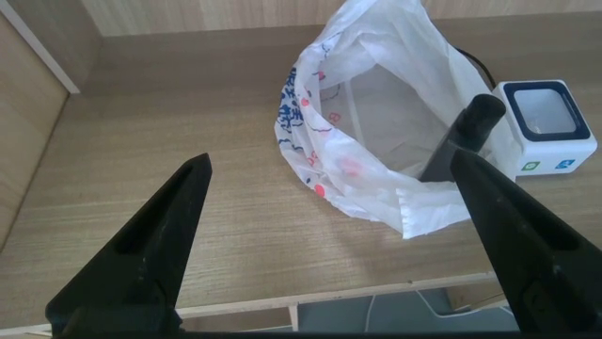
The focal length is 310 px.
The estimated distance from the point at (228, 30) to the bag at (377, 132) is 12.5 in.
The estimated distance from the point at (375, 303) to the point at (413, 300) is 4.7 in.
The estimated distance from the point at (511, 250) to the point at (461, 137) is 9.3 in.
